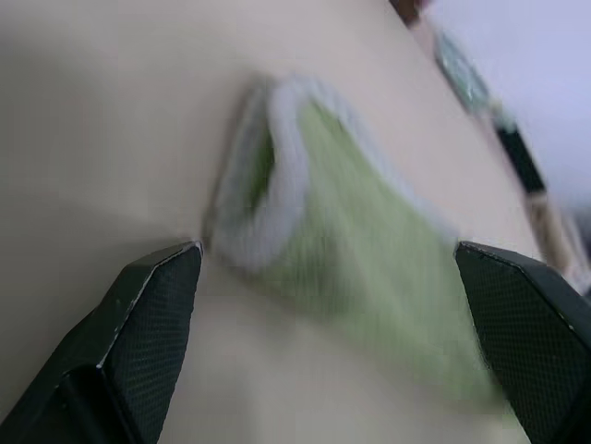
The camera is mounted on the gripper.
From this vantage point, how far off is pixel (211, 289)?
Seen from the camera, pixel (211, 289) lies at a depth of 3.9in.
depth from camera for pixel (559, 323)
Pixel (559, 323) appears at a camera distance of 2.4in.
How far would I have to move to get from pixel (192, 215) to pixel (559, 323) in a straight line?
The Euclidean distance from pixel (192, 215) to pixel (559, 323) measures 3.4in.
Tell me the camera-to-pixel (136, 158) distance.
Relative to the camera, pixel (136, 158) sits at a depth of 3.8in.
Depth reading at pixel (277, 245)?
Pixel (277, 245) has a depth from the camera of 4.2in.
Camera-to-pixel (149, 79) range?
The z-distance from the camera to pixel (149, 79) is 4.2in.
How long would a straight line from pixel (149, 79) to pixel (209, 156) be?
In the real scene, pixel (149, 79) and pixel (209, 156) are separated by 1.1in, point to point.
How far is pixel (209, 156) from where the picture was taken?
Pixel (209, 156) lies at roughly 4.4in from the camera.
